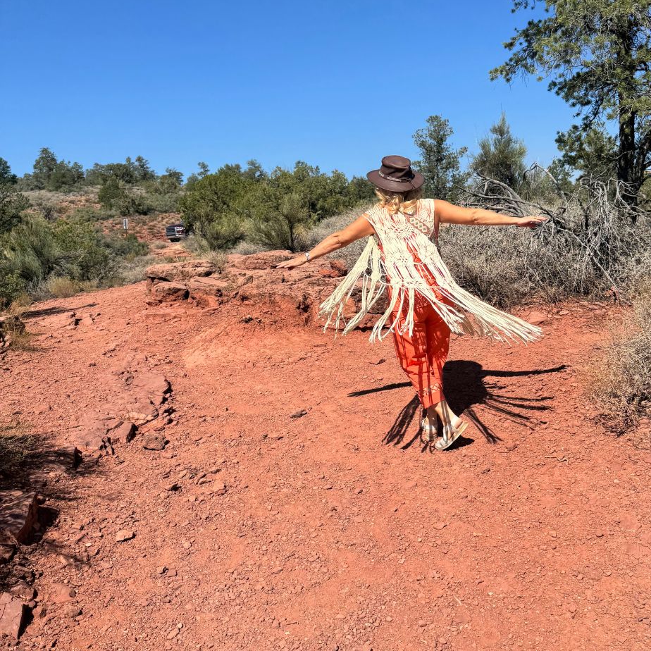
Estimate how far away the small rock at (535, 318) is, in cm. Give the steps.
Endpoints: (520, 311), (547, 320)
Actual size ≈ 28.8 cm
Size in pixels = √((547 - 520)² + (320 - 311)²) = 28 px
Focal length ≈ 530 px
Depth = focal length × actual size / size in pixels = 530 × 28.8 / 28 = 545.1 cm
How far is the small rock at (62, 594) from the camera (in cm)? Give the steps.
Endpoints: (51, 594), (75, 593)
Actual size ≈ 11.6 cm
Size in pixels = √((75 - 51)² + (594 - 593)²) = 24 px
Depth = focal length × actual size / size in pixels = 530 × 11.6 / 24 = 256.2 cm
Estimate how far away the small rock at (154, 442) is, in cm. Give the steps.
Endpoints: (140, 441), (168, 441)
Actual size ≈ 20.1 cm
Size in pixels = 168 - 140 = 28 px
Depth = focal length × actual size / size in pixels = 530 × 20.1 / 28 = 380.5 cm
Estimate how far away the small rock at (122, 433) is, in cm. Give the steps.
Endpoints: (111, 443), (135, 425)
Actual size ≈ 22.4 cm
Size in pixels = √((135 - 111)² + (443 - 425)²) = 30 px
Depth = focal length × actual size / size in pixels = 530 × 22.4 / 30 = 395.7 cm
